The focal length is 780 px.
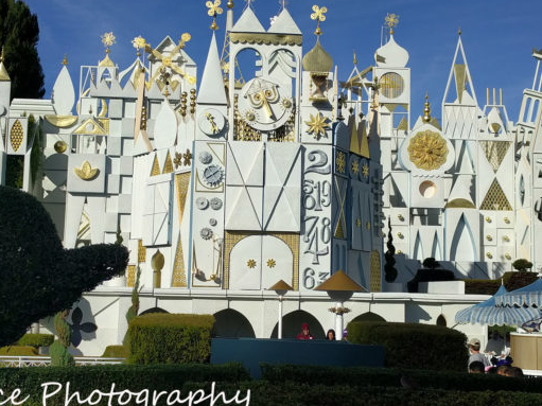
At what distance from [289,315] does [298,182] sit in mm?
5200

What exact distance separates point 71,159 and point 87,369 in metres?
33.7

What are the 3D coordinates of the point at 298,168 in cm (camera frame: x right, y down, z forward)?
(109, -139, 3100)

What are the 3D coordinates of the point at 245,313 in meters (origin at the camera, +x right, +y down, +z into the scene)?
(-0.93, 4.05, 28.84)

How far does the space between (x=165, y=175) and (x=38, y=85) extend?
38.3 metres

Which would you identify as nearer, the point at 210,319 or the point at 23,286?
the point at 23,286

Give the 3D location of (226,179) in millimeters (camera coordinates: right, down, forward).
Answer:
(-1744, -919, 30756)

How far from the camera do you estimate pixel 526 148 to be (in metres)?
47.3

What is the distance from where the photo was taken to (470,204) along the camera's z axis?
4665 centimetres

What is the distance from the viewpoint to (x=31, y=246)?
704 cm

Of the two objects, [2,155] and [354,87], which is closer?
[354,87]

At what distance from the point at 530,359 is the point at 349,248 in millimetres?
11306

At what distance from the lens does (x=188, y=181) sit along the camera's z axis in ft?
103

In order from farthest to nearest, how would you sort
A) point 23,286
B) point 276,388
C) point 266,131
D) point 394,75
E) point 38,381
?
point 394,75, point 266,131, point 38,381, point 276,388, point 23,286

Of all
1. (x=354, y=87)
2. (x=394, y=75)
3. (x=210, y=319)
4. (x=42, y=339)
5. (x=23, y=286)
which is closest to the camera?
(x=23, y=286)

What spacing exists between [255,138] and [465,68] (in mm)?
33246

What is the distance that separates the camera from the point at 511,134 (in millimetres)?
48789

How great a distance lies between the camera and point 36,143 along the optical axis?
4563 centimetres

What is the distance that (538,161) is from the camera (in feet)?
153

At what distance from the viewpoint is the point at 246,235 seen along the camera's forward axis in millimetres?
30624

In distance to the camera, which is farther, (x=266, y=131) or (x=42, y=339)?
(x=266, y=131)

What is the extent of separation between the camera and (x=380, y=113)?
50423mm

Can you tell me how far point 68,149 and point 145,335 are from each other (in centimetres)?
3231
